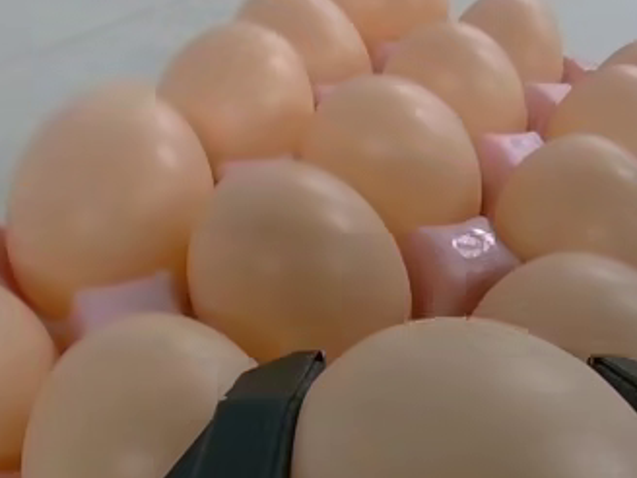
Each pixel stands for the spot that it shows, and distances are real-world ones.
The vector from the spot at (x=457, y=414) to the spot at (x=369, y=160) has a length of 0.093 m.
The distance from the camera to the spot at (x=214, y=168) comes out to 0.164 m.
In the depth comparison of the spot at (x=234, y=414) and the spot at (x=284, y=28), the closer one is the spot at (x=234, y=414).
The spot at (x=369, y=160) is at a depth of 0.154 m.
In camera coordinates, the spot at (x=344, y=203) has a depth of 0.137 m.
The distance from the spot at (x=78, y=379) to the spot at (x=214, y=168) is 0.067 m.
